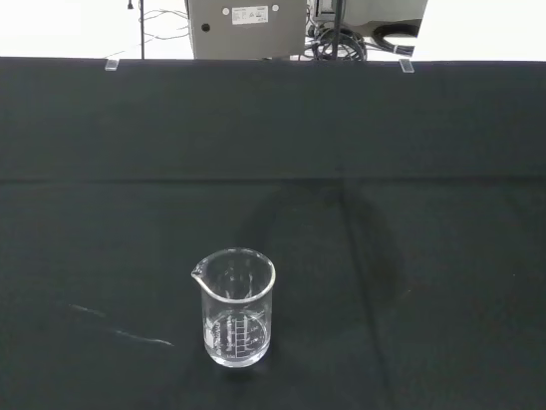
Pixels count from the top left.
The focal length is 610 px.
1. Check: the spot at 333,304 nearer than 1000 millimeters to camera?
Yes.
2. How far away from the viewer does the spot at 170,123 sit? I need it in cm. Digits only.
89.8
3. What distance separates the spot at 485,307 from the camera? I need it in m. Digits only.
0.645
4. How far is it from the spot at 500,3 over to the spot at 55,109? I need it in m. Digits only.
1.064
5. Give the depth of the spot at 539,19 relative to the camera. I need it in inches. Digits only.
53.7
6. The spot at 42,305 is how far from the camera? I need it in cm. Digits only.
62.8
